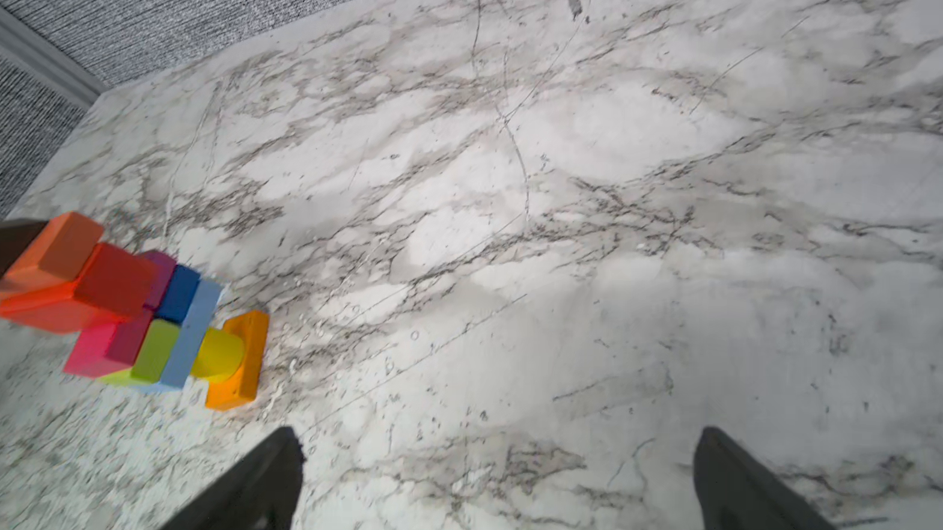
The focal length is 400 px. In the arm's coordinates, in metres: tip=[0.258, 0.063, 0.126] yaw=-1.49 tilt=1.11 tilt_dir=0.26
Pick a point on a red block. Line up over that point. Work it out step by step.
Red block: pixel (104, 297)
Going straight down, the gripper lands at: (580, 485)
Error right in the picture ≈ -0.205 m
Error up in the picture ≈ 0.073 m
Picture right, in the arm's axes = (cos(yaw), sin(yaw)) = (cos(-1.49), sin(-1.49)) = (0.081, -0.997)
Picture up, in the arm's axes = (-sin(yaw), cos(yaw)) = (0.997, 0.081)
Move = error right * picture right + error up * picture up = -0.205 * (0.081, -0.997) + 0.073 * (0.997, 0.081) = (0.056, 0.210) m
Target = tip + move = (0.258, 0.063) + (0.056, 0.210) = (0.314, 0.273) m
Length of the move = sqrt(0.056^2 + 0.210^2) = 0.217 m
Already lined up (within 0.02 m)? 0.217 >= 0.02, so no
